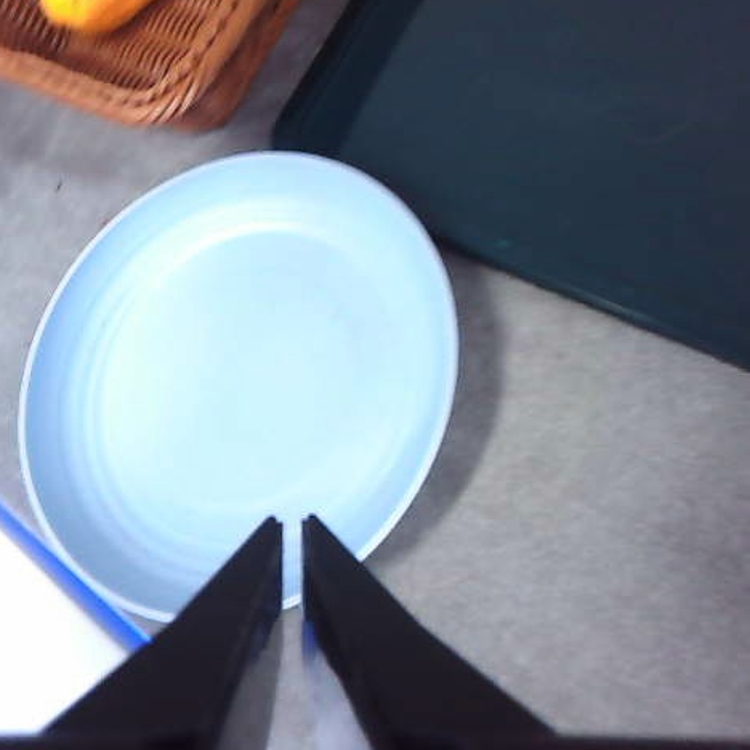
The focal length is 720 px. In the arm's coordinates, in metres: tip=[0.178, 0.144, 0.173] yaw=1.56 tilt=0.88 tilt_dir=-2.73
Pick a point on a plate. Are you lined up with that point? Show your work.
Plate: pixel (241, 361)
Spot straight below the gripper: (481, 608)
Gap right in the image ≈ -0.094 m
Gap up in the image ≈ 0.106 m
Image right, in the arm's axes = (cos(yaw), sin(yaw)) = (cos(1.56), sin(1.56)) = (0.011, 1.000)
Image up, in the arm's axes = (-sin(yaw), cos(yaw)) = (-1.000, 0.011)
Move = gap right × image right + gap up × image up = -0.094 × (0.011, 1.000) + 0.106 × (-1.000, 0.011) = (-0.107, -0.093) m
Target = tip + move = (0.178, 0.144) + (-0.107, -0.093) = (0.071, 0.051) m
Length of the move = √((-0.107)² + (-0.093)²) = 0.142 m
Lined up (within 0.02 m)? 0.142 ≥ 0.02, so no
